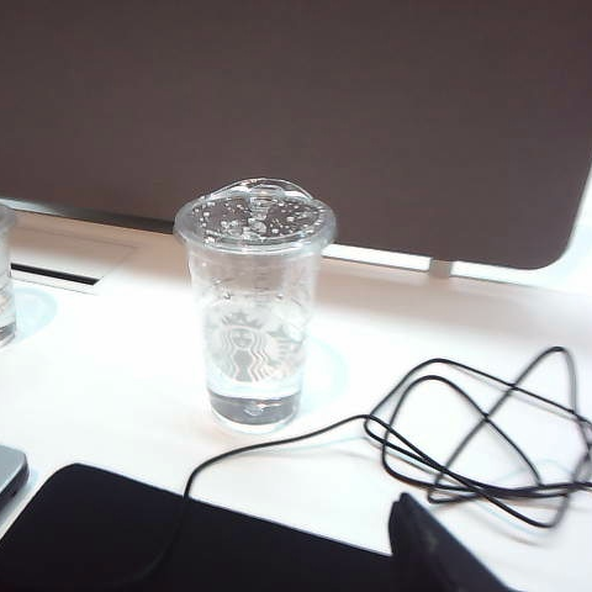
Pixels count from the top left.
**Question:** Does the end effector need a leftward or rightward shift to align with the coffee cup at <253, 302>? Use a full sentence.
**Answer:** To center on the coffee cup at <253, 302>, the arm must translate right.

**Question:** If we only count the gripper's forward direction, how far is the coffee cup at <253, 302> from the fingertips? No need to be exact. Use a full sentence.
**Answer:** Ignoring sideways offset, the coffee cup at <253, 302> is ahead of the fingertips along the gripper's pointing direction by 21 centimetres.

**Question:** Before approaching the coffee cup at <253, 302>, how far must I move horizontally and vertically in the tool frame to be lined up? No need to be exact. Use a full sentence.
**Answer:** Move the gripper 2 centimetres to the right and 9 centimetres down.

